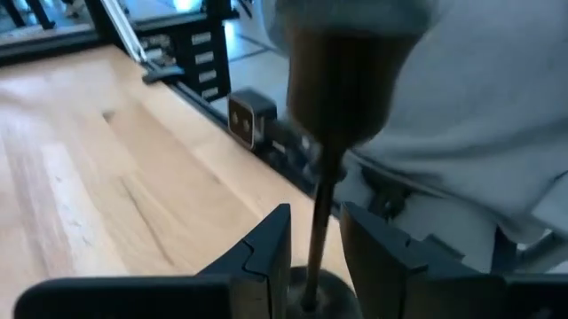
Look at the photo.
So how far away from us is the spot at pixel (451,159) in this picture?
43 cm

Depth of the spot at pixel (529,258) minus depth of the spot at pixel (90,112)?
10 cm

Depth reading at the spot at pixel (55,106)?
35 cm

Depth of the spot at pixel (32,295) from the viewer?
4 cm

